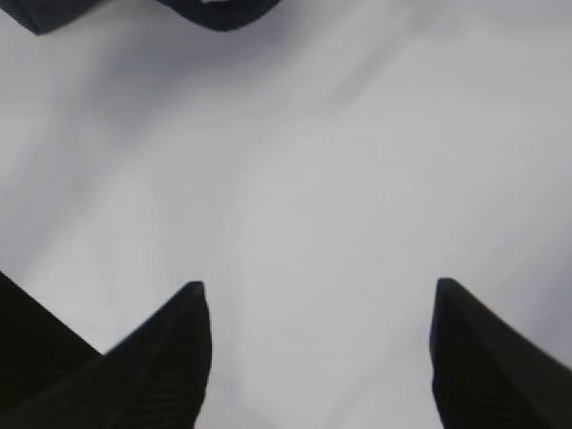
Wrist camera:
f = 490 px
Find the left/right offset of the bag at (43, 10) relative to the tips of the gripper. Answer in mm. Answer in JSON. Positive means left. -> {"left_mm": 149}
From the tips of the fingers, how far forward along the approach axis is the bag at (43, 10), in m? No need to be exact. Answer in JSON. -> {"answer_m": 0.20}
